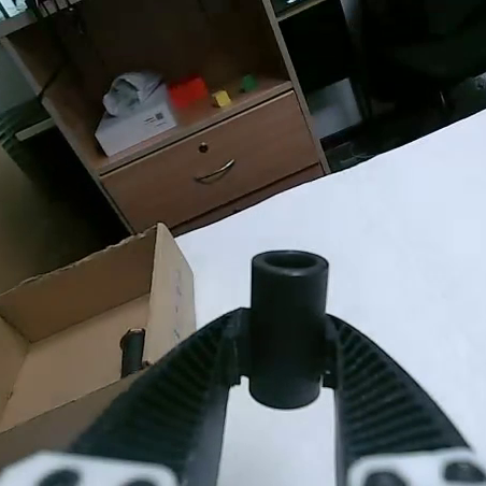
Measure the width of the drawer from the image.
Answer:
0.189 meters
Compute the depth of the wooden cabinet in camera coordinates.
Answer:
1.071 meters
What is the real-world size of the drawer at its longest?
Answer:
0.503 meters
